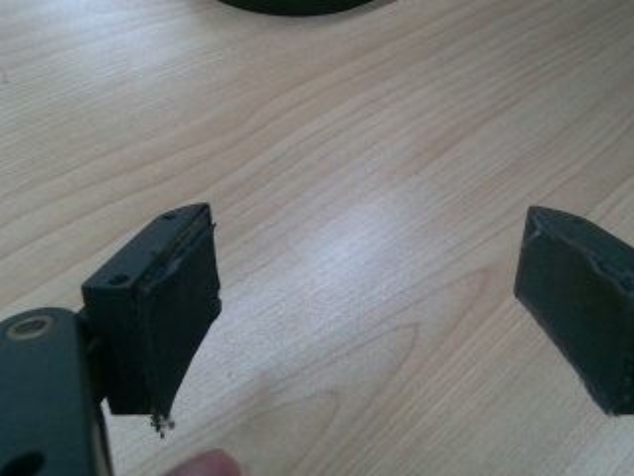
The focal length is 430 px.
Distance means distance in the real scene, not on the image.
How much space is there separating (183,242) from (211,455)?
0.084 metres

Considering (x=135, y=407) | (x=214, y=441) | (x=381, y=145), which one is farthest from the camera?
(x=381, y=145)

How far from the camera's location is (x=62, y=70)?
0.217m

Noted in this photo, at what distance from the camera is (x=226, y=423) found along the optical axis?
0.470ft

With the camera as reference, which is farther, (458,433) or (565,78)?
(565,78)

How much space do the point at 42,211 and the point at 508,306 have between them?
0.625 feet

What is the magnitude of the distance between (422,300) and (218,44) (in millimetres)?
171

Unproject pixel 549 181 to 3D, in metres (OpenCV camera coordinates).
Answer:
(0.111, -0.027, 0.198)

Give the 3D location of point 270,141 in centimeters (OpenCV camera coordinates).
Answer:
(-2.1, -4.5, 20.2)

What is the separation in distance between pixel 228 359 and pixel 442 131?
0.476 ft

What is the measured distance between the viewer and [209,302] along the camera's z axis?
0.103m

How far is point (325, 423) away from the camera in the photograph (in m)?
0.144

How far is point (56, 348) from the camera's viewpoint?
0.218 feet

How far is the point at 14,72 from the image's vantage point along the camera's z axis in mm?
215

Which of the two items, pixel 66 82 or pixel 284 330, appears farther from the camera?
pixel 66 82

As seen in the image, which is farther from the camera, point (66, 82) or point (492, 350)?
point (66, 82)

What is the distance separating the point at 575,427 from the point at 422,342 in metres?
0.060

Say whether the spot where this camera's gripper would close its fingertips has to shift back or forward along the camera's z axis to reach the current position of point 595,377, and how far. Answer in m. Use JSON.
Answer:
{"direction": "back", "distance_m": 0.026}

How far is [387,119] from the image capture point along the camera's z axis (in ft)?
0.695

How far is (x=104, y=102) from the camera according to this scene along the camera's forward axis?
20.8 centimetres

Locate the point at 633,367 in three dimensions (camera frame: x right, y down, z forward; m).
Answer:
(0.056, 0.023, 0.072)

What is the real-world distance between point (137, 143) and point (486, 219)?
0.159m

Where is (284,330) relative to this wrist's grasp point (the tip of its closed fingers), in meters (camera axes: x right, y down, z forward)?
(-0.023, 0.038, 0.052)

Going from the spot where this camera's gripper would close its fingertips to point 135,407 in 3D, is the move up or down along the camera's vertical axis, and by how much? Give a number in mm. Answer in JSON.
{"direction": "down", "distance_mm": 34}

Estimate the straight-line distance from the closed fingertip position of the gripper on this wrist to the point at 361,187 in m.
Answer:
0.086

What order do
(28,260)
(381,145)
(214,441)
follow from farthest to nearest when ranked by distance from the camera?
1. (381,145)
2. (28,260)
3. (214,441)

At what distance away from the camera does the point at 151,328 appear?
74mm
